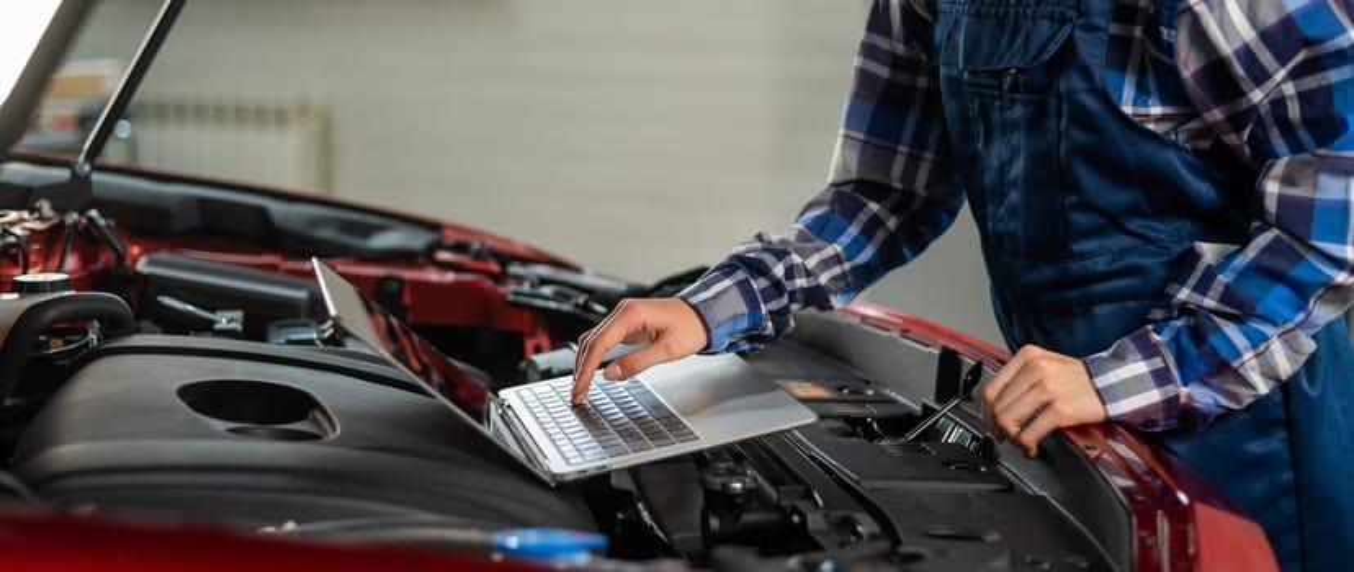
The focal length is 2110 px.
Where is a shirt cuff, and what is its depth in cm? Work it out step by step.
Pixel: (1137, 383)
Endpoints: (1112, 345), (1168, 427)
Size in pixels = √((1168 - 1112)² + (427 - 345)²) = 99 px
Physical size ≈ 8.8 cm
Depth = focal length · physical size / size in pixels = 2110 · 8.8 / 99 = 187.6 cm
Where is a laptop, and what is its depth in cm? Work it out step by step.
Pixel: (605, 411)
Endpoints: (331, 317), (811, 420)
Size in pixels = √((811 - 331)² + (420 - 317)²) = 491 px
Physical size ≈ 44.9 cm
Depth = focal length · physical size / size in pixels = 2110 · 44.9 / 491 = 193.0 cm
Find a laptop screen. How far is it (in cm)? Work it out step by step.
Pixel: (401, 344)
Endpoints: (311, 262), (488, 412)
Size in pixels = √((488 - 311)² + (412 - 262)²) = 232 px
Physical size ≈ 20.6 cm
Depth = focal length · physical size / size in pixels = 2110 · 20.6 / 232 = 187.4 cm
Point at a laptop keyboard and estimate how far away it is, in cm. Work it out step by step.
Pixel: (605, 420)
Endpoints: (530, 411), (694, 432)
Size in pixels = √((694 - 530)² + (432 - 411)²) = 165 px
Physical size ≈ 15.1 cm
Depth = focal length · physical size / size in pixels = 2110 · 15.1 / 165 = 193.1 cm
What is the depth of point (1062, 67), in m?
2.01
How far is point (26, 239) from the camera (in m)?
2.33
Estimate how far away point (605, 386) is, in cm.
207.2
